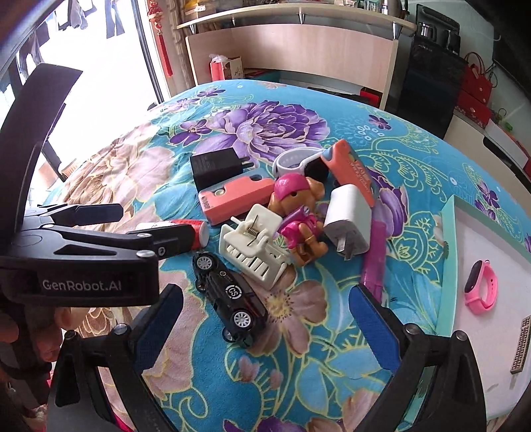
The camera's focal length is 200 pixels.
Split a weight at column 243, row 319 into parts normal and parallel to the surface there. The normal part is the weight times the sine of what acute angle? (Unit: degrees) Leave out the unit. 71
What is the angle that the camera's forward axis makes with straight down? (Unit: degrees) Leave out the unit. 36
